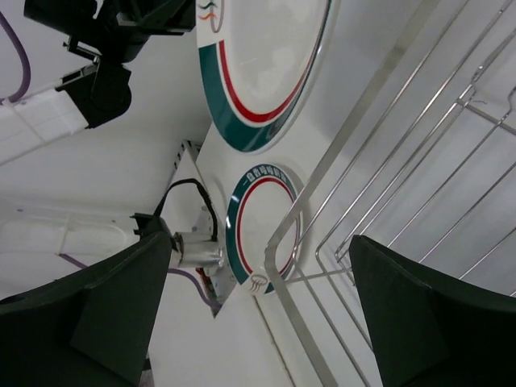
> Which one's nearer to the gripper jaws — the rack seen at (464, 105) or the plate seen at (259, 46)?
closer: the plate
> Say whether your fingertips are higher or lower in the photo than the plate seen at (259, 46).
lower
